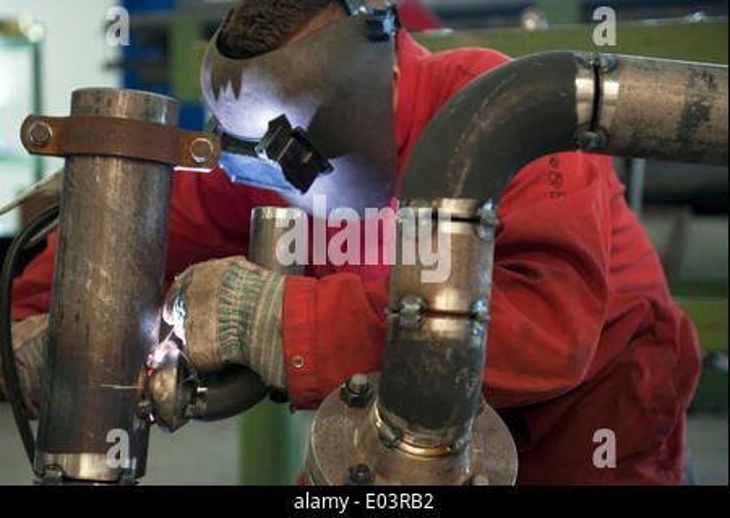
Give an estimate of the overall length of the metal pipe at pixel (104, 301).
0.45 m
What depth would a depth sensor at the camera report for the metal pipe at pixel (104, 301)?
1.35 m
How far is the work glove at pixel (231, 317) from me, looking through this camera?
1.42 m
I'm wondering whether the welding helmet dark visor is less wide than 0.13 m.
no
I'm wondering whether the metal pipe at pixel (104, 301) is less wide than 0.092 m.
no
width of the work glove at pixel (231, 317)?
0.15 m
